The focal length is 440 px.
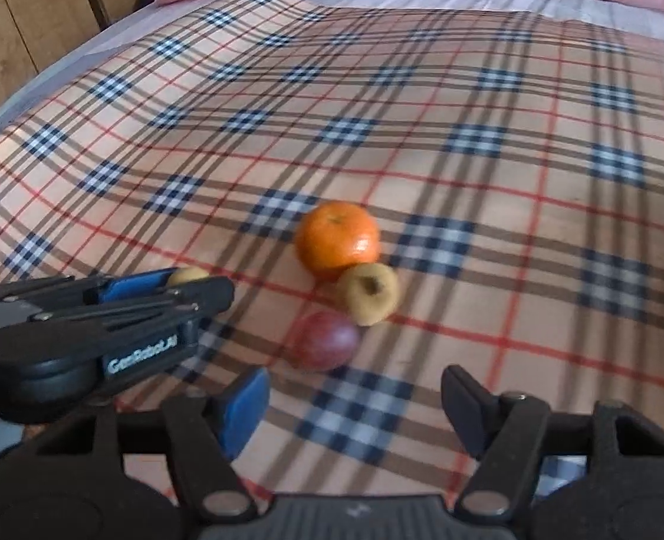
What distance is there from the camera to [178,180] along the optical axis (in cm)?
32.7

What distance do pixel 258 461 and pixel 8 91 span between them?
71.78 inches

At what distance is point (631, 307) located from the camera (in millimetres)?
175

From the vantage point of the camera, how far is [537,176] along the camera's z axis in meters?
0.24

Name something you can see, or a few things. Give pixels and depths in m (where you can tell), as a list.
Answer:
- red fruit (326, 340): 0.184 m
- yellow fruit (187, 275)
- tan fruit (367, 293): 0.194 m

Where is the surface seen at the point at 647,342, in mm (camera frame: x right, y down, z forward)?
(142, 33, 161)

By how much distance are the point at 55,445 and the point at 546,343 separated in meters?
0.18

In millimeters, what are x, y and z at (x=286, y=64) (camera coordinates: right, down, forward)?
(-52, -227, 451)

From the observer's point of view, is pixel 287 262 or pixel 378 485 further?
pixel 287 262

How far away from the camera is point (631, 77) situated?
294 millimetres

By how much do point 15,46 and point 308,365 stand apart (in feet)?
6.06

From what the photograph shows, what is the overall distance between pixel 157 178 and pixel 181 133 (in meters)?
0.07

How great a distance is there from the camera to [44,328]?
13.3 cm

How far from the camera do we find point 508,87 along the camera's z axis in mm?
322

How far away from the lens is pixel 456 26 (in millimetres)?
424

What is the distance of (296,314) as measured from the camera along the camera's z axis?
22.2cm

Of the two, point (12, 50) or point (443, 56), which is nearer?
point (443, 56)

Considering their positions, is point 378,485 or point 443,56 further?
point 443,56
